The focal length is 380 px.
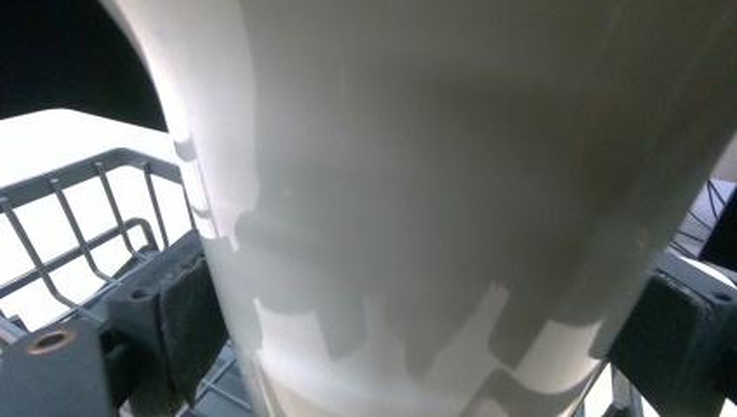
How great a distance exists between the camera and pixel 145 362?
0.064 meters

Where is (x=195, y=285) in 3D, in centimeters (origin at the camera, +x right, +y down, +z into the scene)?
(-3.2, 1.5, 7.0)

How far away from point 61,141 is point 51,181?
349 millimetres

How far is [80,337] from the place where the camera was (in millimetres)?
58

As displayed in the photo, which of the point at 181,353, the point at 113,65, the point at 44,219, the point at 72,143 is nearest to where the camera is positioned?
the point at 181,353

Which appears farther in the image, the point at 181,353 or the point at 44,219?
the point at 44,219

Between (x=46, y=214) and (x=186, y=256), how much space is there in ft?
1.112

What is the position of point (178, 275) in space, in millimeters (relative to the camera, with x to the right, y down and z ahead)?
(-34, 12, 67)

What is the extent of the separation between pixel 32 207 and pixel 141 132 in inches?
7.04

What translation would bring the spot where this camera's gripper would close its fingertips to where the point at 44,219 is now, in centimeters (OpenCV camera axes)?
(-27.6, 0.3, 19.7)

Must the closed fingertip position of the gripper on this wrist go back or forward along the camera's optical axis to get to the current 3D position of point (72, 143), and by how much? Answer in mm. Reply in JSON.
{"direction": "forward", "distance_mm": 322}

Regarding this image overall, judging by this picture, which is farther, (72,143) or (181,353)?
(72,143)

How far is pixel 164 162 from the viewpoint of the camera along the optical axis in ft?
0.607

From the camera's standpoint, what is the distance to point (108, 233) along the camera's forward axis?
7.86 inches

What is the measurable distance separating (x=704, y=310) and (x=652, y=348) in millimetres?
12

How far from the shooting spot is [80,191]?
1.146 feet

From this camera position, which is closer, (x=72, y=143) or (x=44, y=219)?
(x=44, y=219)

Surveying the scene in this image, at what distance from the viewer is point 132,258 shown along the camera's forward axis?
0.719 feet

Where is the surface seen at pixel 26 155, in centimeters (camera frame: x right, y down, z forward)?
(-36.6, -5.7, 40.2)

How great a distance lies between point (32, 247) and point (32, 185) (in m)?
0.029

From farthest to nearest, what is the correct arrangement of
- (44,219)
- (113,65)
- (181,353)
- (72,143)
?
(113,65) → (72,143) → (44,219) → (181,353)

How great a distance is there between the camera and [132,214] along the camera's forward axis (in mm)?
325

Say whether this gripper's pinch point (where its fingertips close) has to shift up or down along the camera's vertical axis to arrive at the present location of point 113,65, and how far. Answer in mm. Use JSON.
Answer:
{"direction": "up", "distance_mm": 357}

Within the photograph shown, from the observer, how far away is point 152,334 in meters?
0.062

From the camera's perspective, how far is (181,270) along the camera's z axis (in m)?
0.069

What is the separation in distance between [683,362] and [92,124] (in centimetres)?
60.6

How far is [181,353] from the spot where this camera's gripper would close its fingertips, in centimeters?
6.5
